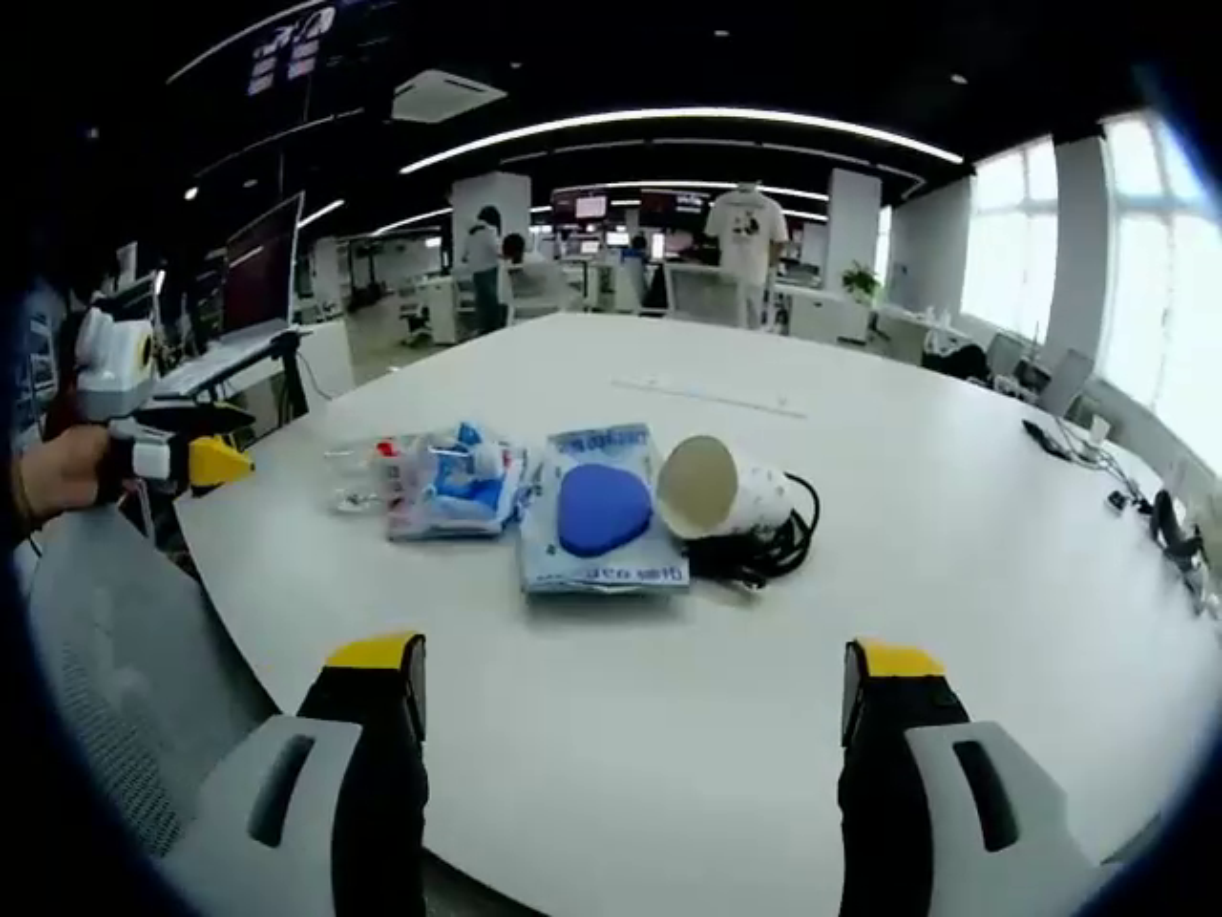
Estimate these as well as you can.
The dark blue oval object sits 310 millimetres from the camera.
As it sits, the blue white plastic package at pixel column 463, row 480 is 53 millimetres tall.
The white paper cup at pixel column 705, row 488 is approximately 60 millimetres in width.
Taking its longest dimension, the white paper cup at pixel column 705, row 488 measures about 93 millimetres.
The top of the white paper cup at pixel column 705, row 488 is 81 millimetres above the table.
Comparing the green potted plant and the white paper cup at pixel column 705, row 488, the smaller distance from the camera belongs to the white paper cup.
